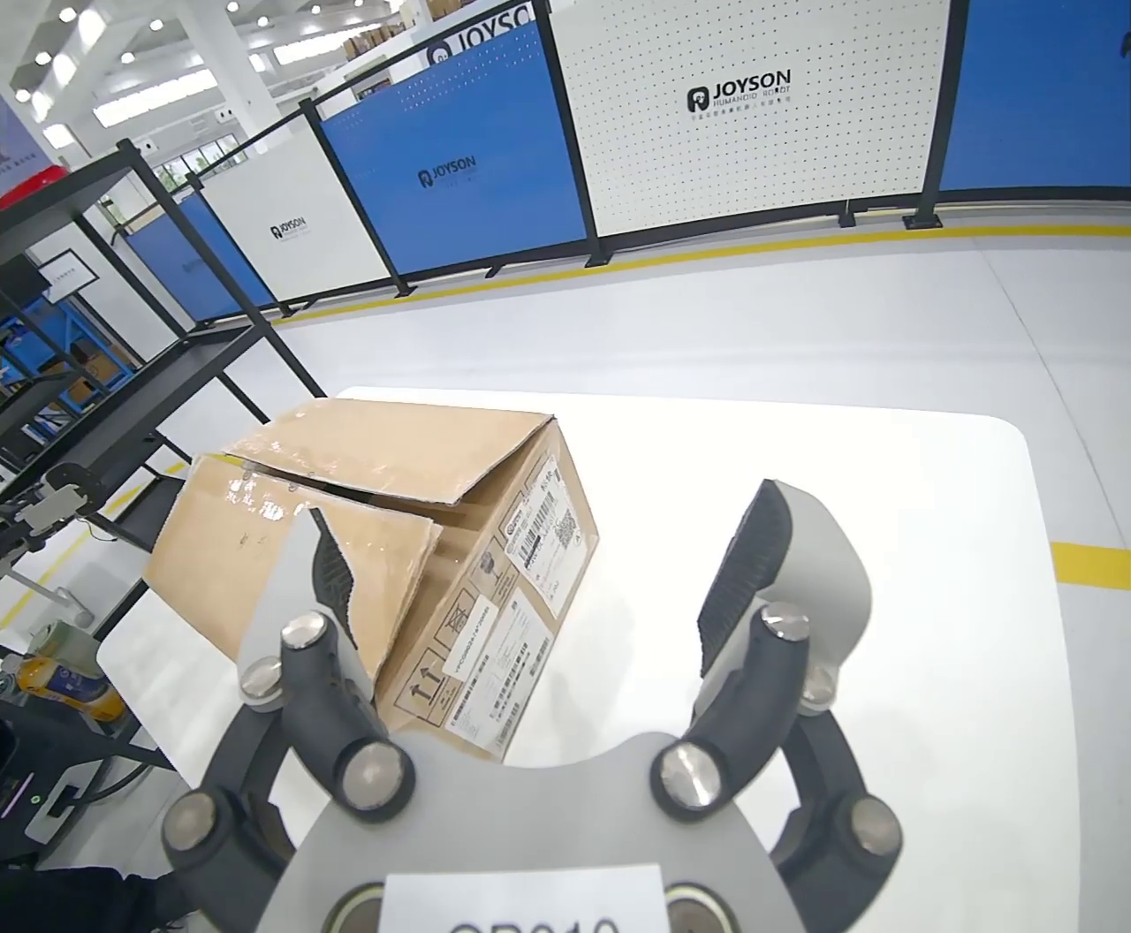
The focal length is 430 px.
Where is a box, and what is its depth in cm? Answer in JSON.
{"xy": [484, 594], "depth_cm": 27.2}
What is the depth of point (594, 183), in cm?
217.3
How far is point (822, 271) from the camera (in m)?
1.727
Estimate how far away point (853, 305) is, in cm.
153.7
